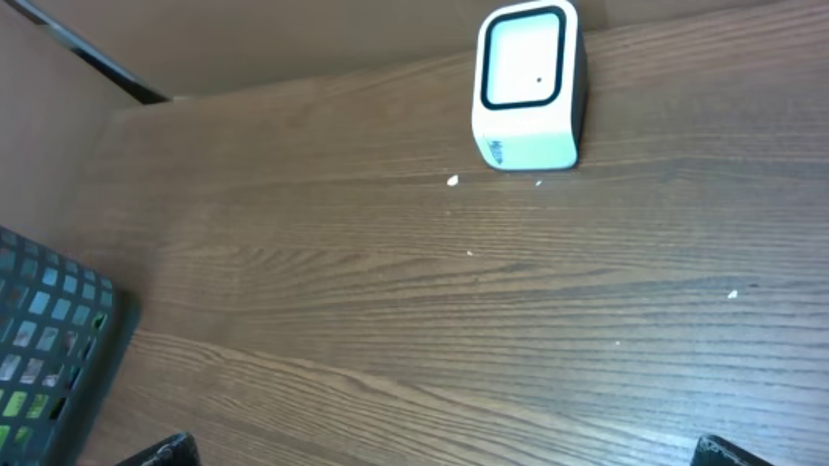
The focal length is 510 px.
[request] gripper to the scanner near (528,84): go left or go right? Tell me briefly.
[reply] Hmm, right.
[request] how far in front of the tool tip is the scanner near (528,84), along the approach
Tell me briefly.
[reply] Roughly 0.381m.
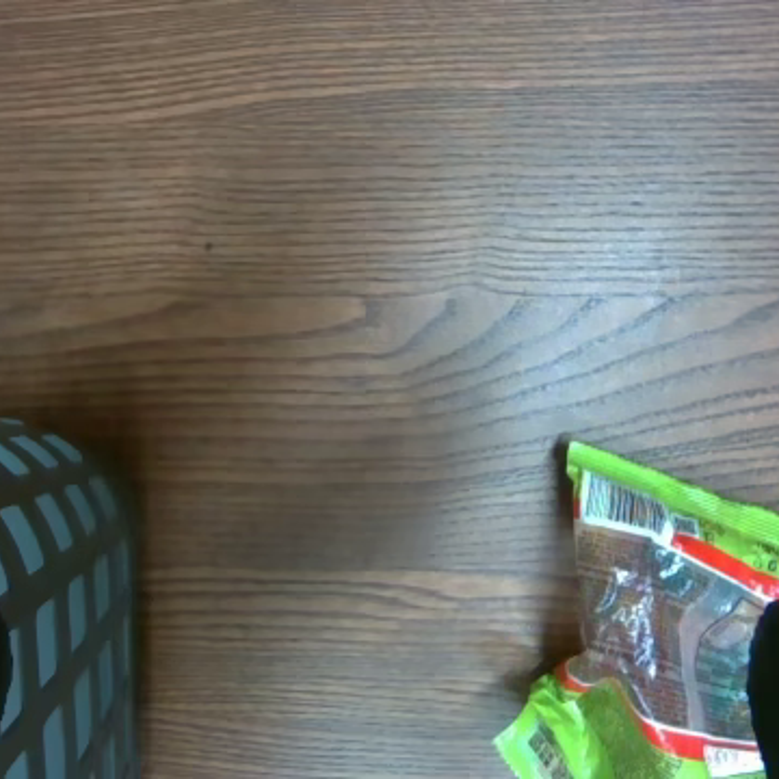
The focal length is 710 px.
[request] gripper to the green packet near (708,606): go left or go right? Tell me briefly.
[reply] Hmm, right.
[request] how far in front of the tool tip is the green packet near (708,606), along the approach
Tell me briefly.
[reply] Roughly 0.138m.
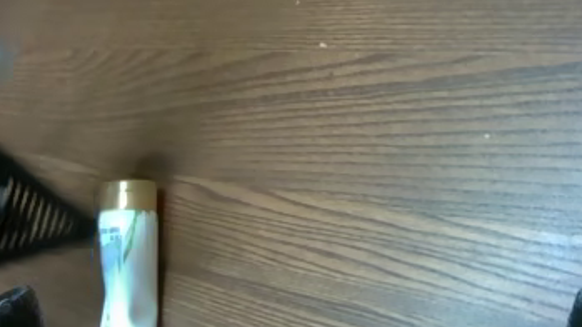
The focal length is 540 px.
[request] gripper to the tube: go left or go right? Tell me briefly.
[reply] Hmm, left.
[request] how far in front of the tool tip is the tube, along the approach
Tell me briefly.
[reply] Roughly 0.252m.
